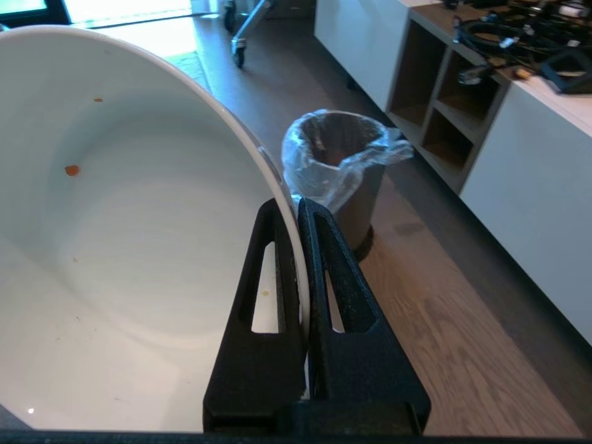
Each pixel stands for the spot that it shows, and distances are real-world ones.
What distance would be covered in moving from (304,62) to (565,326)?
1.29 meters

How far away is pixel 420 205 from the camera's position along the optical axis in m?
1.15

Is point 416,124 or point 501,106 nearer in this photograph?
point 501,106

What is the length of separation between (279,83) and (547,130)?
997mm

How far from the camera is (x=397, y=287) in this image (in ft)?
3.14

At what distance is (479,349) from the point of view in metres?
0.87

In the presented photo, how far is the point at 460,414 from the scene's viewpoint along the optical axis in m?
0.79

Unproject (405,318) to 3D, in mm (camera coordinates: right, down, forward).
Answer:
(240, 215, 904)

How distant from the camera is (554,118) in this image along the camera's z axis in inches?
31.12

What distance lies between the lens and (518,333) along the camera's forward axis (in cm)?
90.2

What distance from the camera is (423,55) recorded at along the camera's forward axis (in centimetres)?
117.9

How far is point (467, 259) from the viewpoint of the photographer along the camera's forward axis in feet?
3.37

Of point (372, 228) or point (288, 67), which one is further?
point (288, 67)

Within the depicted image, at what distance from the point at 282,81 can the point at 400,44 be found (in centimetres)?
54.6

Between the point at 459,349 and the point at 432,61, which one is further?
the point at 432,61

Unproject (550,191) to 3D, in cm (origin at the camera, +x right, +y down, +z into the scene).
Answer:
(50.8, -6.1, 83.8)

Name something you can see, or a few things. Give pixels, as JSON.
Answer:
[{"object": "trash bin", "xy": [341, 161]}, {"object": "tiny orange fleck", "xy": [71, 169]}, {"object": "dish", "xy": [82, 246]}]

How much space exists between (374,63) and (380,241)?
1.968 ft
